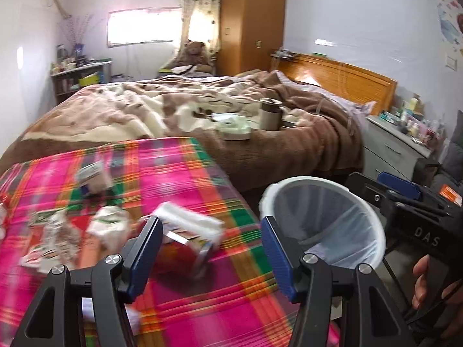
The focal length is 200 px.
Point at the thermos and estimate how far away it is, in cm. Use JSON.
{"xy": [270, 112], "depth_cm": 74.2}
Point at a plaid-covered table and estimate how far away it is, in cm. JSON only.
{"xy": [202, 313], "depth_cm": 16.7}
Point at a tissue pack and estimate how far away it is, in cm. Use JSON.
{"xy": [234, 131], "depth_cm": 65.8}
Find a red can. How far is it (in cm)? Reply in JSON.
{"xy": [182, 255], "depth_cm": 18.6}
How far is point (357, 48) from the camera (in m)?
1.031
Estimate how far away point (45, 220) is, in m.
0.204
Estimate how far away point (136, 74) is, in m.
2.309
